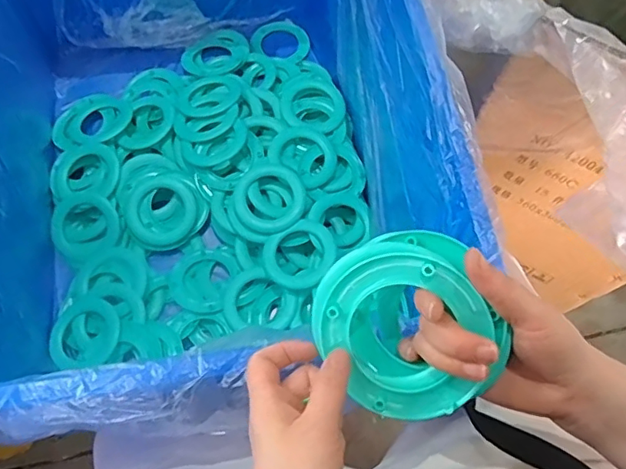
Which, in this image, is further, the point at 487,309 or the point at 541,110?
the point at 541,110

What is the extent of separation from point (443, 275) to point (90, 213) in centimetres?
66.3

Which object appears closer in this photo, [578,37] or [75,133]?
[578,37]

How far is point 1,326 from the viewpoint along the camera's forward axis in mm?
645

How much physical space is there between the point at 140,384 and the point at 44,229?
1.651 ft

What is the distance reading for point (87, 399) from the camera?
1.336ft

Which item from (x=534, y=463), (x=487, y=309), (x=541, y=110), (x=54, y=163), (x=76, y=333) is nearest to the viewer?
(x=487, y=309)

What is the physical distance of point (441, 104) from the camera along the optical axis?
0.51 meters

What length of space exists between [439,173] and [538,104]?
0.739 ft

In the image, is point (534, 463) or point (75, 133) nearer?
point (534, 463)

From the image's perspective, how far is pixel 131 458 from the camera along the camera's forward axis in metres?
0.56

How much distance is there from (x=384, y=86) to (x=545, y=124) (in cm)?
21.2

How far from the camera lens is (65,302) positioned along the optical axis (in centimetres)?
79.3

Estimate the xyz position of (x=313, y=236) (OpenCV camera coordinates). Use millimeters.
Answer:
(0, 3, 790)

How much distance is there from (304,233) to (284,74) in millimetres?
318

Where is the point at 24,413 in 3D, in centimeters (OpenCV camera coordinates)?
(-21.2, 13.2, 40.0)

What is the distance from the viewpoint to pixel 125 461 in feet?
1.84

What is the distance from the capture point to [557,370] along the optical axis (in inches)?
12.64

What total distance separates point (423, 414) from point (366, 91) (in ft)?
1.68

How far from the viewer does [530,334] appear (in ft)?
1.04

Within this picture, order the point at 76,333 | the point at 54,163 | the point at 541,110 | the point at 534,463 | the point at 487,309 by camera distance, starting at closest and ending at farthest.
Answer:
the point at 487,309 < the point at 534,463 < the point at 541,110 < the point at 76,333 < the point at 54,163

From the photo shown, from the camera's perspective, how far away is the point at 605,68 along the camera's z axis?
1.430 ft

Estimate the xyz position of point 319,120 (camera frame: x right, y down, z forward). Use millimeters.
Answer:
(12, -191, 904)
